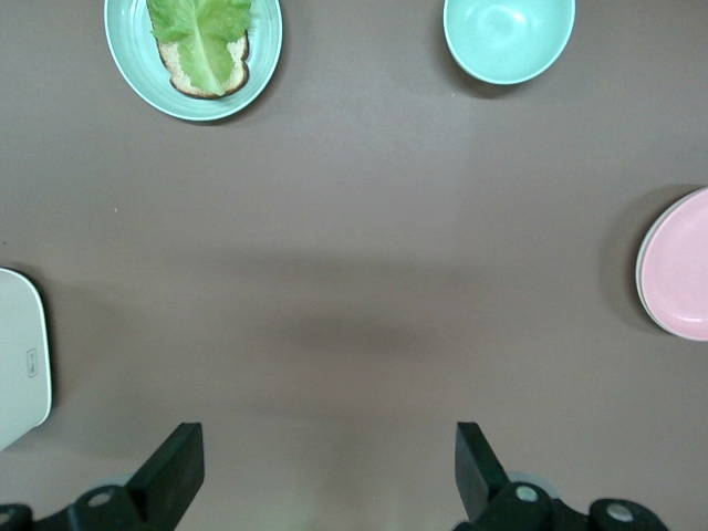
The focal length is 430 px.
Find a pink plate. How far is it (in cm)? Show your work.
Pixel: (680, 266)
Edge pixels: (671, 206), (671, 333)
Apparent size = 333 - 206 = 127 px
True size ≈ 15.9 cm
Distance = focal length × true size / apparent size = 430 × 15.9 / 127 = 53.8 cm
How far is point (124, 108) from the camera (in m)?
0.519
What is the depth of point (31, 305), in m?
0.559
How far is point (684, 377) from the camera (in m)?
0.572
